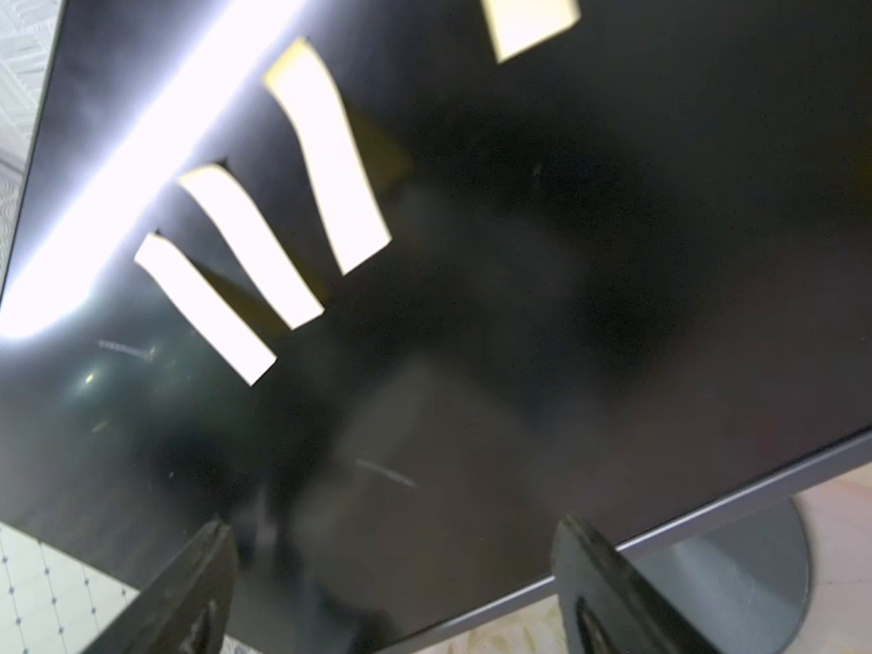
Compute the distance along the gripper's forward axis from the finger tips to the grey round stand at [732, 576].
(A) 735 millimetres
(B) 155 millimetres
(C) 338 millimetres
B

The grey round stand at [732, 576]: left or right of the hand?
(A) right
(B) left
A

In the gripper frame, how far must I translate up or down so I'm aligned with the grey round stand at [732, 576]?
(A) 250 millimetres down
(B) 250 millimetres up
A

